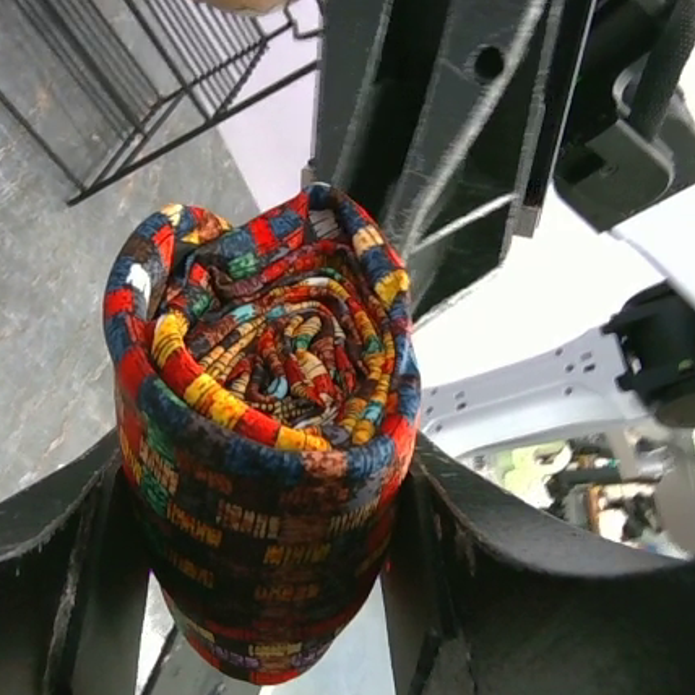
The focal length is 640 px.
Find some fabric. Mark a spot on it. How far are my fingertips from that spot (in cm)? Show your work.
Where the fingertips would meet: at (267, 417), depth ~ 14.9 cm
Fabric: at (259, 343), depth ~ 10.6 cm
Ahead = object depth - fingertip depth = 10.6 - 14.9 = -4.3 cm
Right of the fingertips ~ -0.1 cm
Down from the fingertips ~ -1.8 cm
Distance = sqrt(ahead**2 + right**2 + down**2) = sqrt((-4.3)**2 + (-0.1)**2 + (-1.8)**2) = 4.7 cm
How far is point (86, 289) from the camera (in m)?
0.490
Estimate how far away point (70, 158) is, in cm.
51.1
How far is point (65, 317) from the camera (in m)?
0.462
